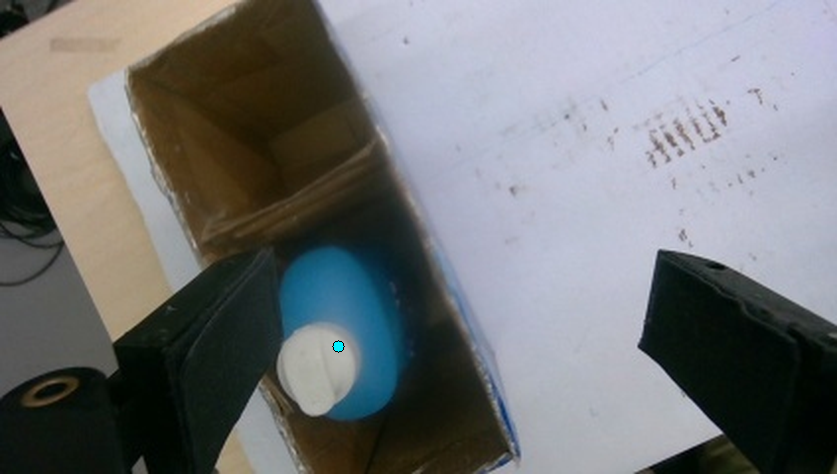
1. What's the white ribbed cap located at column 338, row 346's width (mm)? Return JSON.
{"answer_mm": 30}
